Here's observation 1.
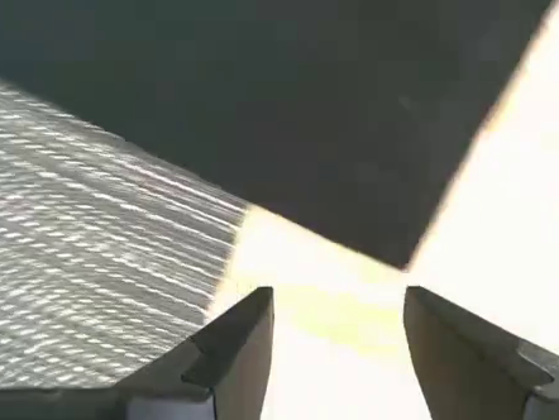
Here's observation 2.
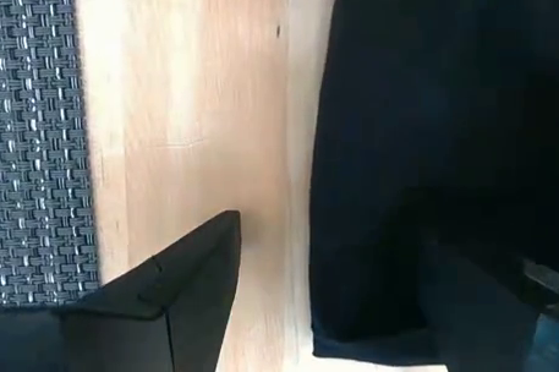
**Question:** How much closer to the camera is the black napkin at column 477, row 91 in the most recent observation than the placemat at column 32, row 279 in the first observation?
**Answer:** 5.9 centimetres.

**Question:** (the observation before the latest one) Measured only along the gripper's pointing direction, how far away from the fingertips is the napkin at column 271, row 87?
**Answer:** Approx. 5.5 centimetres.

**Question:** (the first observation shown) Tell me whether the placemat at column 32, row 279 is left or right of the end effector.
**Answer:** Left.

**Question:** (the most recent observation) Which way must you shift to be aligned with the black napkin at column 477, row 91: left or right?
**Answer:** Right.

